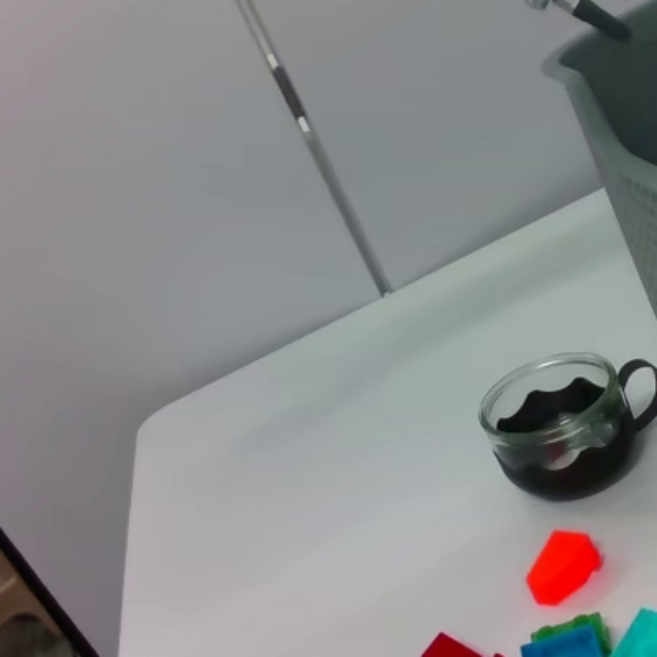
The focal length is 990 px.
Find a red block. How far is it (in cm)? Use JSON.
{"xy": [567, 559], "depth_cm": 45.5}
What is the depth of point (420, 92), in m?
0.792
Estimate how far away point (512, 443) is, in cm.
50.3
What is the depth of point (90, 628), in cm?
93.1
